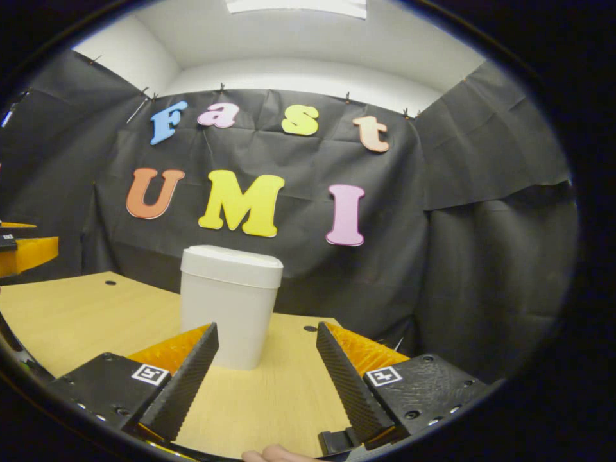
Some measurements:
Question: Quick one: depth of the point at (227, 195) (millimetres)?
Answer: 844 mm, roughly.

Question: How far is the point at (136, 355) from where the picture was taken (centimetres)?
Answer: 5.9 cm or so.

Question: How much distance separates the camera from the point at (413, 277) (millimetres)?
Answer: Roughly 884 mm.

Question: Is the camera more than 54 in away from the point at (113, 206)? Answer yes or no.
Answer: no

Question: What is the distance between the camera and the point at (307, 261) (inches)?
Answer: 33.3 in, roughly.

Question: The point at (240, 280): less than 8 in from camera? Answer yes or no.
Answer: no

